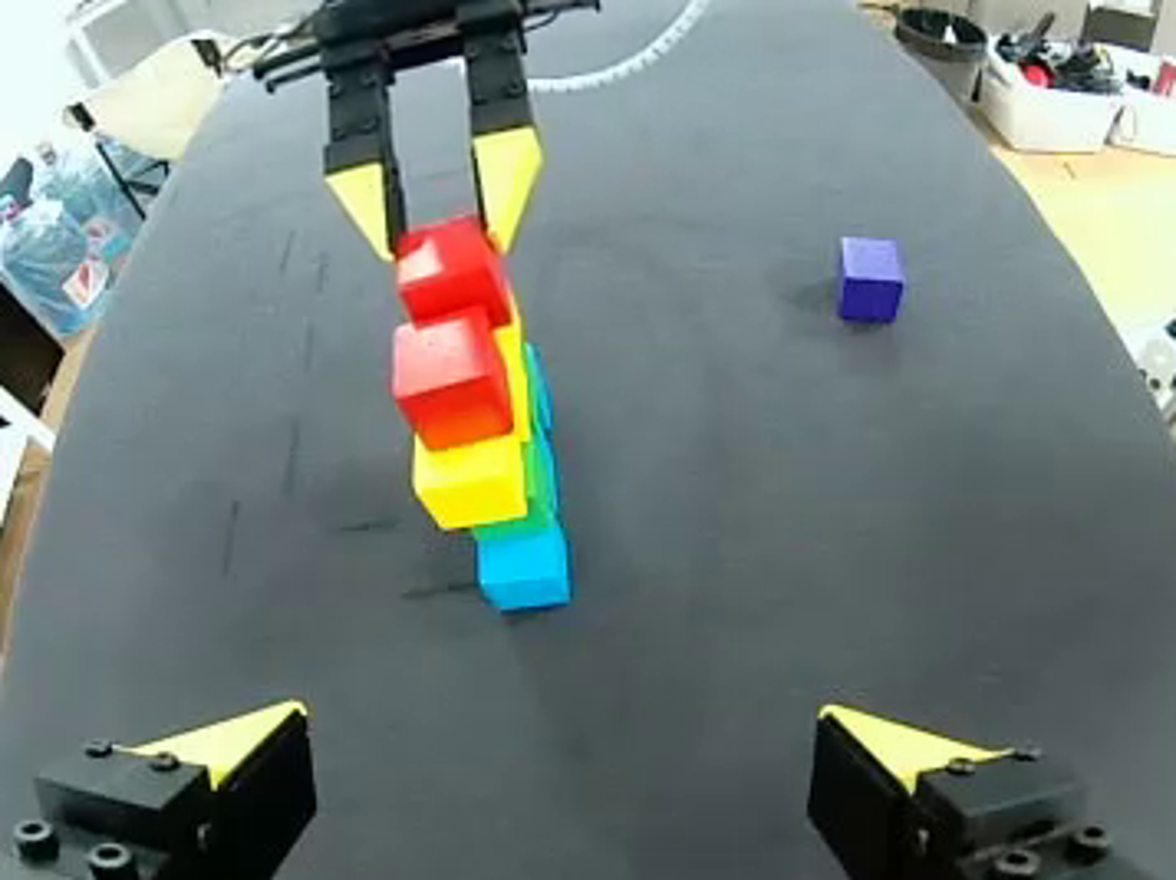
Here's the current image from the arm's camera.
Suppose the picture is mirrored top-to-bottom. Is the purple cube at (874, 281) then to the left or right of the yellow cube at (472, 482)?
Right.
If this photo were rotated 90 degrees counterclockwise, would the purple cube at (874, 281) be above or below the yellow cube at (472, 482)?
Above.
Suppose a sound pulse were emitted from the camera. Which would it hit sooner, the red cube at (449, 367) or the purple cube at (874, 281)?
The red cube.
